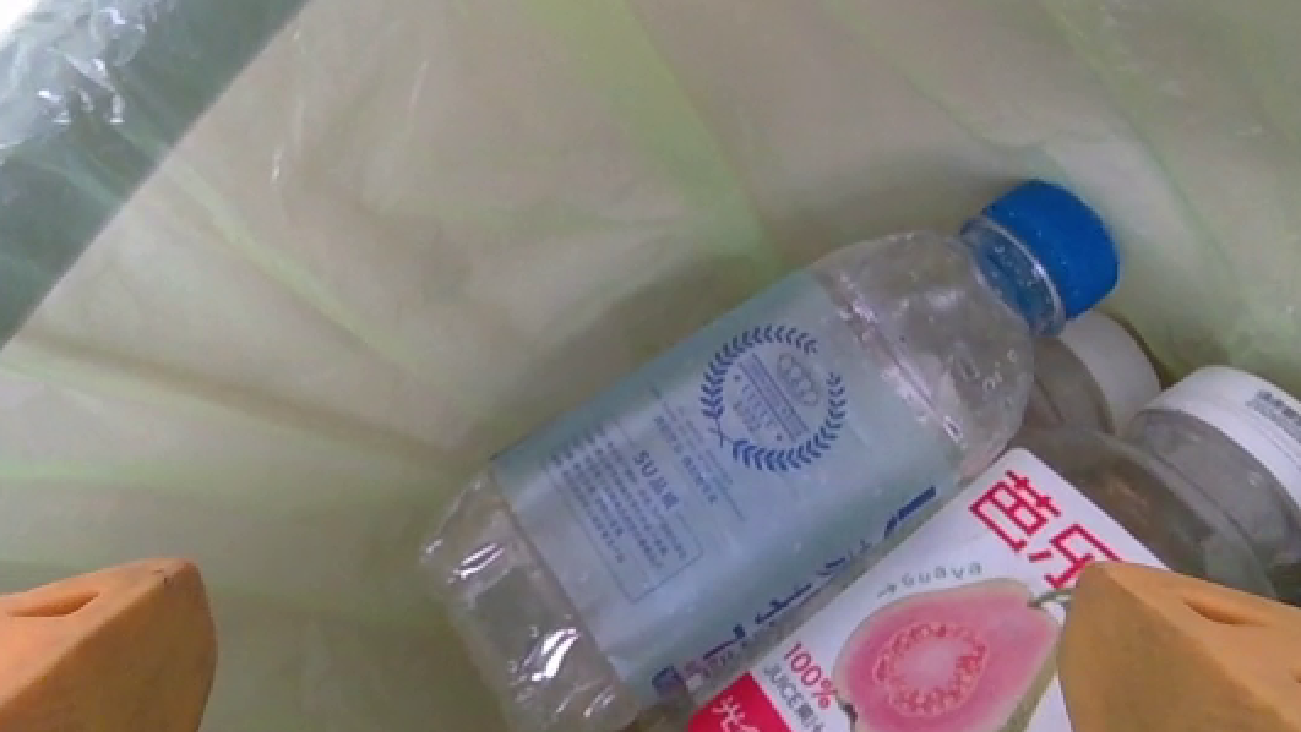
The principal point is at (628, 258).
Assuming the axes x right, y down, z forward, what is the location of the blue-capped bottle in centimetres relative to the camera?
(-0.1, 5.6, 18.5)

